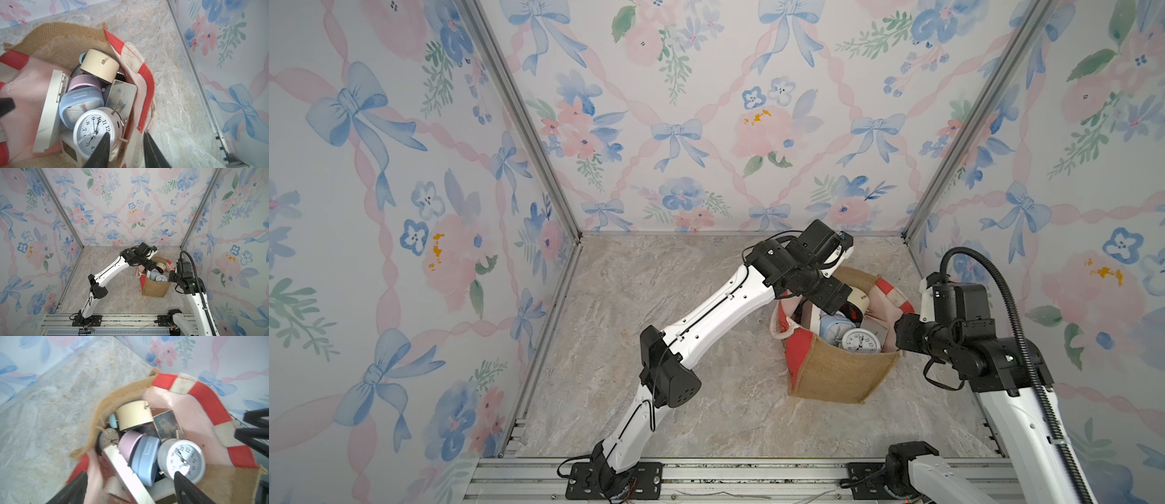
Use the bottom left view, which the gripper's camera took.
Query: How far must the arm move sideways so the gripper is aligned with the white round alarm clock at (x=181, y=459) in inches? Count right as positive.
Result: 4.0
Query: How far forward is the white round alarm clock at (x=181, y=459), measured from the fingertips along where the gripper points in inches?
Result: 3.1
